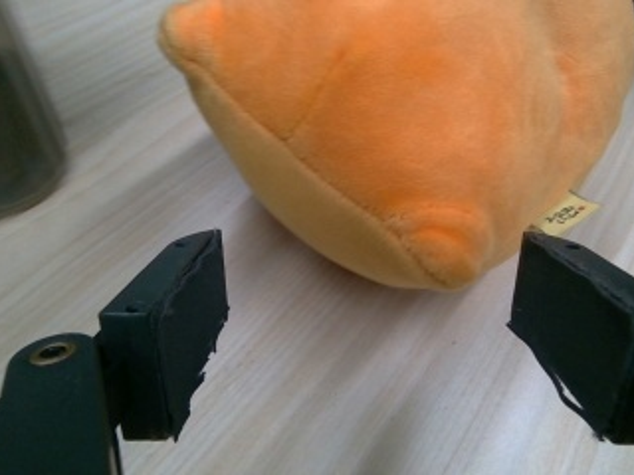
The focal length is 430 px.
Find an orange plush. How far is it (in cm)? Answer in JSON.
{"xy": [413, 115], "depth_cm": 10.9}
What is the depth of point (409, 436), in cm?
13.3
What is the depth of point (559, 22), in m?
0.130
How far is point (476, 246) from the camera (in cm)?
10.9
